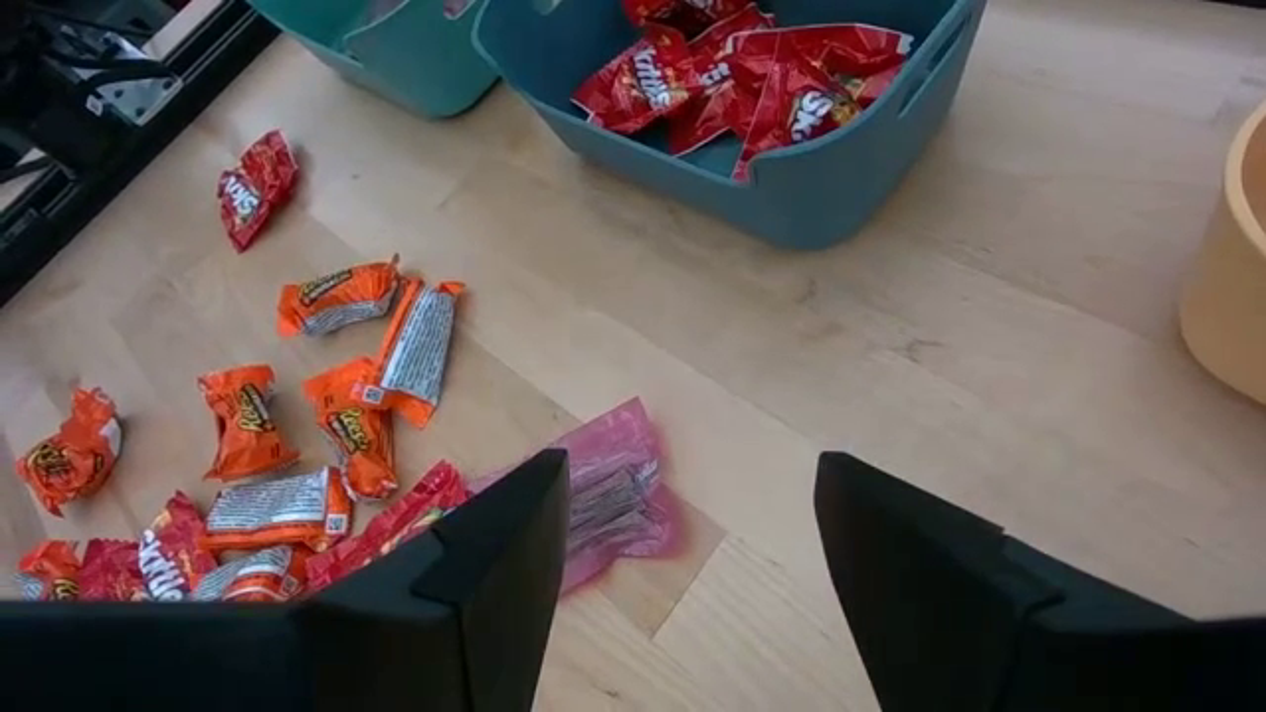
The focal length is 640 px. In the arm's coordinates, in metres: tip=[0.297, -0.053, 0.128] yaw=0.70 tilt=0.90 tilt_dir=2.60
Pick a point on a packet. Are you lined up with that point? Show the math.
Packet: at (68, 463)
Where the gripper would land, going straight down: (815, 579)
Offset right in the picture ≈ -0.393 m
Offset up in the picture ≈ 0.077 m
Picture right, in the arm's axes = (cos(yaw), sin(yaw)) = (cos(0.70), sin(0.70)) = (0.765, 0.644)
Picture up, in the arm's axes = (-sin(yaw), cos(yaw)) = (-0.644, 0.765)
Move = offset right × picture right + offset up × picture up = -0.393 × (0.765, 0.644) + 0.077 × (-0.644, 0.765) = (-0.350, -0.194) m
Target = tip + move = (0.297, -0.053) + (-0.350, -0.194) = (-0.053, -0.247) m
Length of the move = √((-0.350)² + (-0.194)²) = 0.400 m
Lined up (within 0.02 m)? 0.400 ≥ 0.02, so no
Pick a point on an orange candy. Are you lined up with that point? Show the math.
Orange candy: at (353, 426)
Where the gripper would land, going straight down: (815, 579)
Offset right in the picture ≈ -0.199 m
Offset up in the picture ≈ 0.076 m
Picture right, in the arm's axes = (cos(yaw), sin(yaw)) = (cos(0.70), sin(0.70)) = (0.765, 0.644)
Picture up, in the arm's axes = (-sin(yaw), cos(yaw)) = (-0.644, 0.765)
Move = offset right × picture right + offset up × picture up = -0.199 × (0.765, 0.644) + 0.076 × (-0.644, 0.765) = (-0.201, -0.070) m
Target = tip + move = (0.297, -0.053) + (-0.201, -0.070) = (0.096, -0.123) m
Length of the move = √((-0.201)² + (-0.070)²) = 0.213 m
Lined up (within 0.02 m)? 0.213 ≥ 0.02, so no
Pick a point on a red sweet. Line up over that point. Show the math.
Red sweet: at (258, 184)
Where the gripper would land, going straight down: (815, 579)
Offset right in the picture ≈ -0.323 m
Offset up in the picture ≈ 0.263 m
Picture right, in the arm's axes = (cos(yaw), sin(yaw)) = (cos(0.70), sin(0.70)) = (0.765, 0.644)
Picture up, in the arm's axes = (-sin(yaw), cos(yaw)) = (-0.644, 0.765)
Move = offset right × picture right + offset up × picture up = -0.323 × (0.765, 0.644) + 0.263 × (-0.644, 0.765) = (-0.416, -0.007) m
Target = tip + move = (0.297, -0.053) + (-0.416, -0.007) = (-0.119, -0.060) m
Length of the move = √((-0.416)² + (-0.007)²) = 0.416 m
Lined up before moving (within 0.02 m)? 0.416 ≥ 0.02, so no
